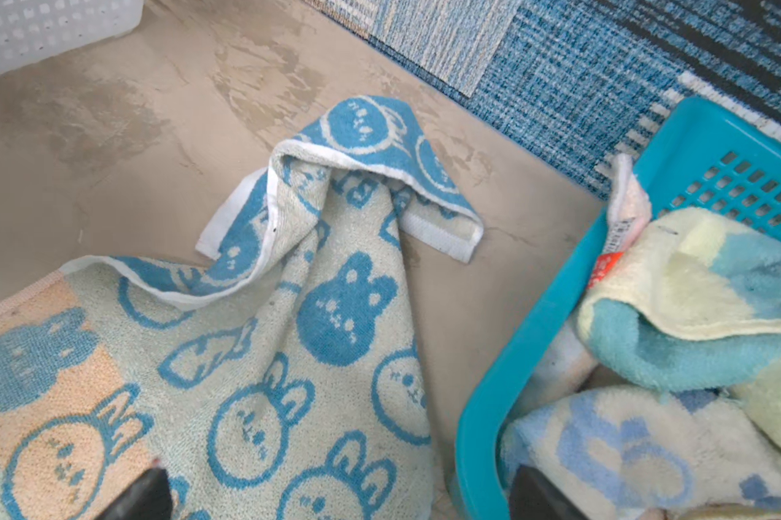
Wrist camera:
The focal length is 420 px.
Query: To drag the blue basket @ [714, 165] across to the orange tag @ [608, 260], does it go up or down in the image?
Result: down
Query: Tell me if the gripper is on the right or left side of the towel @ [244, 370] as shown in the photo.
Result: right
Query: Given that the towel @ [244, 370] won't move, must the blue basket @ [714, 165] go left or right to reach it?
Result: left
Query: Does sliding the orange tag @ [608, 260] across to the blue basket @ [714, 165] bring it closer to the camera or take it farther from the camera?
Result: farther
